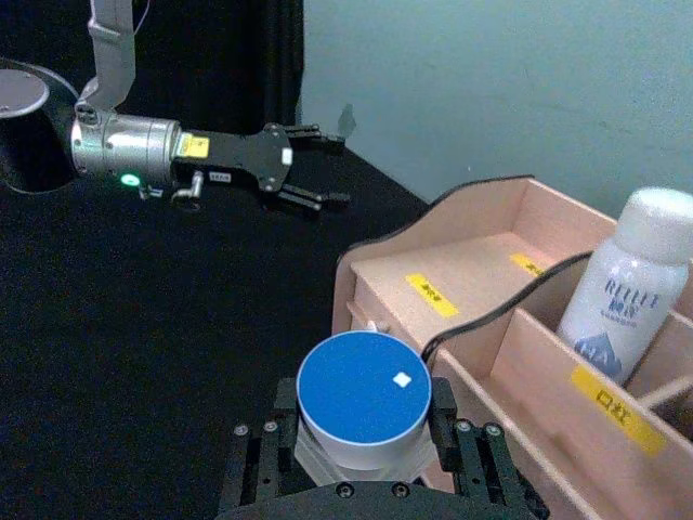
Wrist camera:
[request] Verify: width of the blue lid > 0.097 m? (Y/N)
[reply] N
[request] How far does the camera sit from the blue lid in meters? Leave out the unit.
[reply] 0.151
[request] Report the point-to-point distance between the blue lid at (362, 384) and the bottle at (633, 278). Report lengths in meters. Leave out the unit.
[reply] 0.153
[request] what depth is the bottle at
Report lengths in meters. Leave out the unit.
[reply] 0.209
